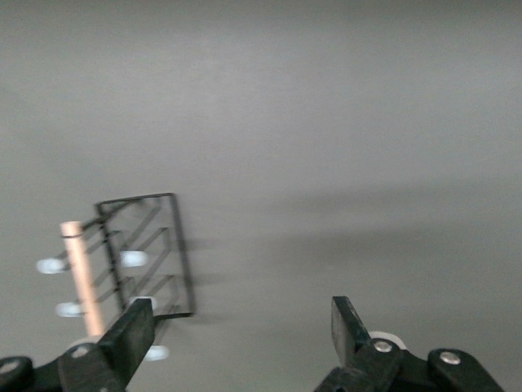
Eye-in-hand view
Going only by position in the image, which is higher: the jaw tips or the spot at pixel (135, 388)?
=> The jaw tips
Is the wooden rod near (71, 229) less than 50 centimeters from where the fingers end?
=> Yes
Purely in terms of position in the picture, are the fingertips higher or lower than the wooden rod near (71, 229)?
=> Lower
